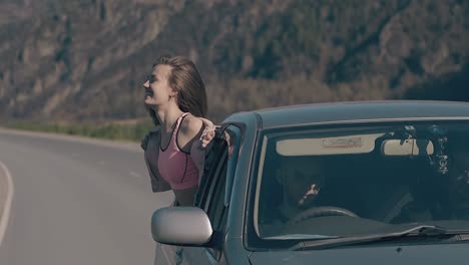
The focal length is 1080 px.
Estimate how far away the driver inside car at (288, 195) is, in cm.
477.0
